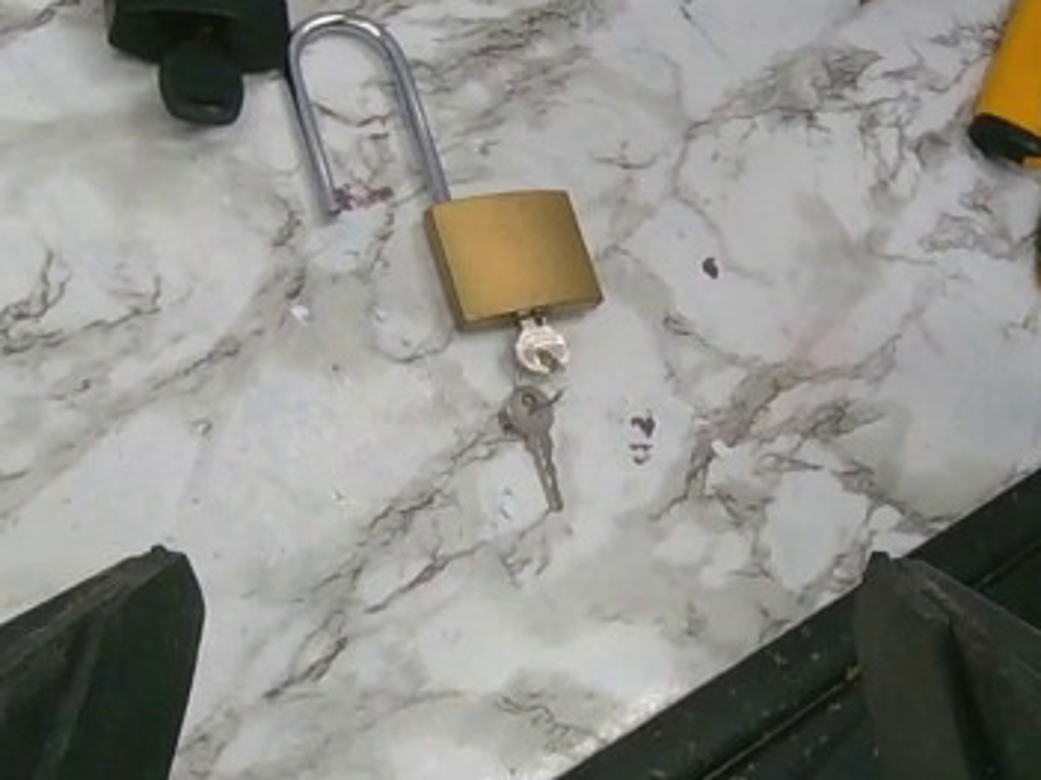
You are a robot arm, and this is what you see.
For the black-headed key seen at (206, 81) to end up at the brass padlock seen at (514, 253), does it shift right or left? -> Right.
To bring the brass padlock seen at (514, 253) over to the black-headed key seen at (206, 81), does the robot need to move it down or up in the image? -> Up.
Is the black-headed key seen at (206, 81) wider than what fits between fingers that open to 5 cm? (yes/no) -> No.
